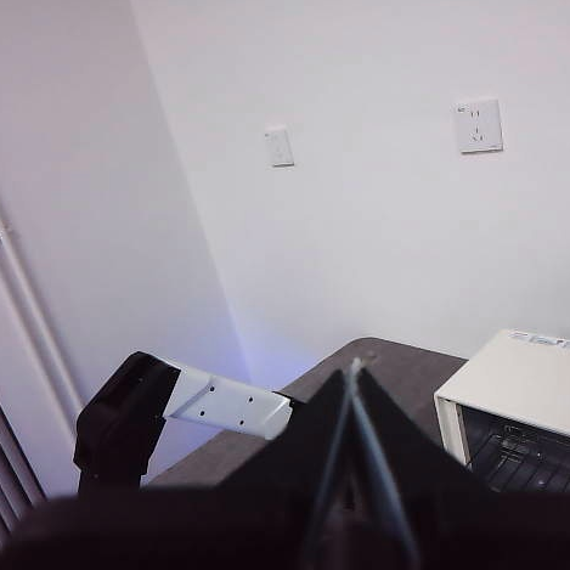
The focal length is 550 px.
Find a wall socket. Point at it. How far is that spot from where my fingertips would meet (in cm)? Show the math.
Where the fingertips would meet: pixel (352, 382), depth ≈ 13.4 cm
Wall socket: pixel (479, 127), depth ≈ 94.5 cm
Forward = object depth - fingertip depth = 94.5 - 13.4 = 81.1 cm
Right of the fingertips ≈ 21.8 cm
Down from the fingertips ≈ -28.3 cm
Distance = sqrt(forward^2 + right^2 + down^2) = sqrt(81.1^2 + 21.8^2 + (-28.3)^2) = 88.6 cm
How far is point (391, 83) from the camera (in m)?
1.02
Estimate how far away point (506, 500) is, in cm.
5.7
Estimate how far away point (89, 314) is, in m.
1.49
